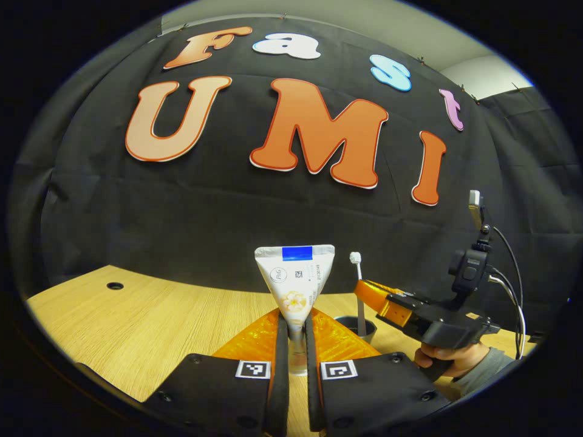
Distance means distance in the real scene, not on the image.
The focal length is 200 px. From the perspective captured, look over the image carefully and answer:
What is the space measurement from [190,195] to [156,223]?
0.14m

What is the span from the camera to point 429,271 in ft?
2.17

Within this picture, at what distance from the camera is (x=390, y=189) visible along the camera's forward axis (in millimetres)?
565

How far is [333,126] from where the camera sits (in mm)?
491

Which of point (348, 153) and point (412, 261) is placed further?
point (412, 261)

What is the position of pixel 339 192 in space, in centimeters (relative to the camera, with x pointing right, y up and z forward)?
(13.4, 8.5, 53.3)

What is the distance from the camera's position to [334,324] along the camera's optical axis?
10.4 cm

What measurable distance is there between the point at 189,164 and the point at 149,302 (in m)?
0.41

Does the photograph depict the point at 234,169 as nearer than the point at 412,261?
Yes

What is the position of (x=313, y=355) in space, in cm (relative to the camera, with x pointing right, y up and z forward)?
(1.1, -7.6, 7.3)

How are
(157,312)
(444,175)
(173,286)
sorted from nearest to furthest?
1. (157,312)
2. (173,286)
3. (444,175)

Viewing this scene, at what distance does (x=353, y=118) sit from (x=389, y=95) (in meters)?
0.24

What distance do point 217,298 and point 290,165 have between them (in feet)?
1.47

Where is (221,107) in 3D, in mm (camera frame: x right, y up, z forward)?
(-191, 347, 426)

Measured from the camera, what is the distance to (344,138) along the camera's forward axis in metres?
0.50

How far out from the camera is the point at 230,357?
6.9cm

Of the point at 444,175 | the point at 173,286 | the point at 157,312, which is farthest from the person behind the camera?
the point at 444,175

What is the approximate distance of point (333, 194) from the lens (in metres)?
0.53

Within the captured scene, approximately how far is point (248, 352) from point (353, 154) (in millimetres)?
567

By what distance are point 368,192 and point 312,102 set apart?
34.7 centimetres

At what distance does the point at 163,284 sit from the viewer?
0.44m

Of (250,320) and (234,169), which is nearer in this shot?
(250,320)

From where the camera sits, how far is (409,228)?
598 millimetres
